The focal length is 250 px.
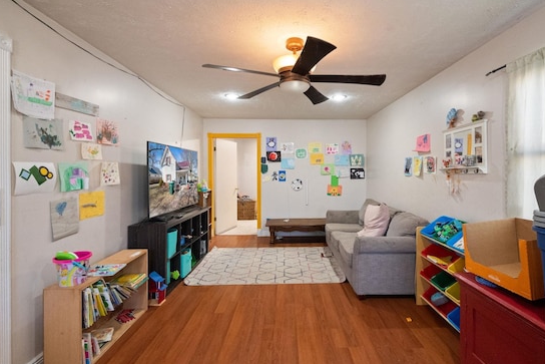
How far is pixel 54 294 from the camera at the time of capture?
1718 millimetres

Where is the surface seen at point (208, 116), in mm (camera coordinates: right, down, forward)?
(-1162, -1226, 4783)

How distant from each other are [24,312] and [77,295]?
1.02 feet

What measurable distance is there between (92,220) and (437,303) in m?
3.07

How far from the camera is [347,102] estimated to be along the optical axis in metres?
3.64

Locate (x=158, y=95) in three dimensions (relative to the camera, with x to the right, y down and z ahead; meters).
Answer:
(-1.42, -1.10, 3.29)

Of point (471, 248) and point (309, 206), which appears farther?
point (309, 206)

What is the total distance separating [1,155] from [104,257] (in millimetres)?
1179

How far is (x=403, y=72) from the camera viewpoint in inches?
99.3

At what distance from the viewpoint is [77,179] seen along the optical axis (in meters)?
2.05

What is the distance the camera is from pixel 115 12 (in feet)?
5.61

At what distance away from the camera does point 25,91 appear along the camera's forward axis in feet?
5.48

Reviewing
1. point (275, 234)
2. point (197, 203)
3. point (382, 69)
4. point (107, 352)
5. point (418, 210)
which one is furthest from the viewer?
point (275, 234)

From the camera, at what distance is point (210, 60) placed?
2.36 metres

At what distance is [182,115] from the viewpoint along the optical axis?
13.2ft

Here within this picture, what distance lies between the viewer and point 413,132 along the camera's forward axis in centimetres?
302

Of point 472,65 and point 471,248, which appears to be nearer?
point 471,248

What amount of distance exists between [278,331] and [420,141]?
8.36ft

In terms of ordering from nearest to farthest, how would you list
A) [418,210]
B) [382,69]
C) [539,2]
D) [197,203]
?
[539,2], [382,69], [418,210], [197,203]

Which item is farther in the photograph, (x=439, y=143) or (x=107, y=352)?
(x=439, y=143)

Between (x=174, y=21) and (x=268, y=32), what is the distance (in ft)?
2.14

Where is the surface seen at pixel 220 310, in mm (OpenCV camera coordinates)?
(-482, 1238, 2458)

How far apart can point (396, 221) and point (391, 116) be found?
1721 millimetres
